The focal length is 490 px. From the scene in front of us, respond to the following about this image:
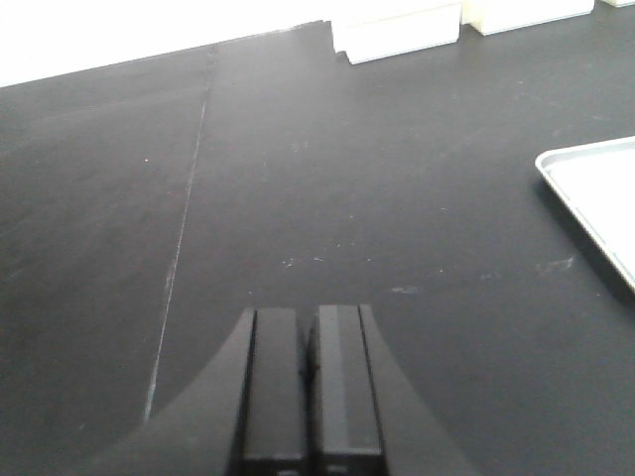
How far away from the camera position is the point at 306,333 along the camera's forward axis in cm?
28.6

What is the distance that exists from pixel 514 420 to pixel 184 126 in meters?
0.426

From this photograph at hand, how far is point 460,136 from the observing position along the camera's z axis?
1.333ft

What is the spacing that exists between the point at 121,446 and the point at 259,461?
0.066 ft

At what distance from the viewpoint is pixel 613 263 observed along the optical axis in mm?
263

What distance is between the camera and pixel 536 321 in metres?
0.253

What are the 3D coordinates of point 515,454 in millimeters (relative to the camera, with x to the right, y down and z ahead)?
(86, 99, 205)

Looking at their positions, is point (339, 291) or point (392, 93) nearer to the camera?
point (339, 291)

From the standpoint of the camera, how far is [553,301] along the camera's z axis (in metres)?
0.260

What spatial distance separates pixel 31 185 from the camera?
0.486 metres

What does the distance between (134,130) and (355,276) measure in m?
0.356

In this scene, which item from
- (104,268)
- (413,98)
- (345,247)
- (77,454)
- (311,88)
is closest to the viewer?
(77,454)

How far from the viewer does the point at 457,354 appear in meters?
0.247

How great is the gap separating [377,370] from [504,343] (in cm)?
18.4

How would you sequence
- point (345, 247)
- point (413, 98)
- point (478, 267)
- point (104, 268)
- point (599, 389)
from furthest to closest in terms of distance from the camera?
point (413, 98) > point (104, 268) > point (345, 247) > point (478, 267) > point (599, 389)

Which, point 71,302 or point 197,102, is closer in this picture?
point 71,302

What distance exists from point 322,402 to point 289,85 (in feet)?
1.670

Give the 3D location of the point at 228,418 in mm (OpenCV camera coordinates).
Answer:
(-12, 30, 73)

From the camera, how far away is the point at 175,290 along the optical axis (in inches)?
12.78

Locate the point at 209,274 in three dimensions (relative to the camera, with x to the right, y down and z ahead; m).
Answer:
(-0.065, 0.039, 0.330)

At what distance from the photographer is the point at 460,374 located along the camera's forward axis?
0.781 ft

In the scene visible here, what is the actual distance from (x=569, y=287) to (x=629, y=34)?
0.375 m

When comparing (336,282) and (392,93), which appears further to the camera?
(392,93)
